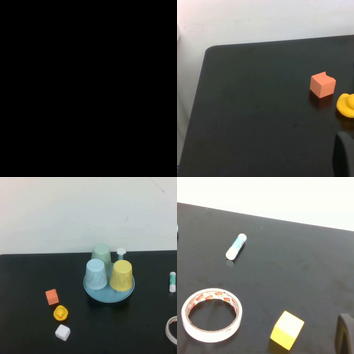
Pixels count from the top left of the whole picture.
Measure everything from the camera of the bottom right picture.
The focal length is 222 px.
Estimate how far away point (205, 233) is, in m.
0.552
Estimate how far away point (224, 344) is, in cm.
34.9
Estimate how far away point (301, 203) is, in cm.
62.7
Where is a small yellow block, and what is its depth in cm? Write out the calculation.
Pixel: (287, 329)
Endpoints: (278, 344), (294, 316)
Apparent size = sqrt((294 - 278)**2 + (344 - 316)**2) = 32 px
Actual size ~ 5.1 cm
Distance from the camera = focal length * actual size / apparent size = 222 * 5.1 / 32 = 35.4 cm
